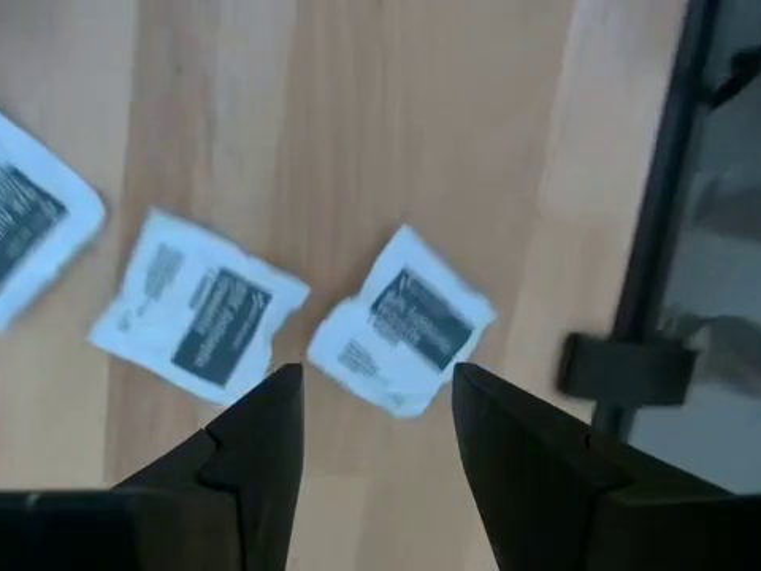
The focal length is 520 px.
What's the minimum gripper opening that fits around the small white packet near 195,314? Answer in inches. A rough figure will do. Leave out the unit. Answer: 2
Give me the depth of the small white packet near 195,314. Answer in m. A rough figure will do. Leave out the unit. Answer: 0.17
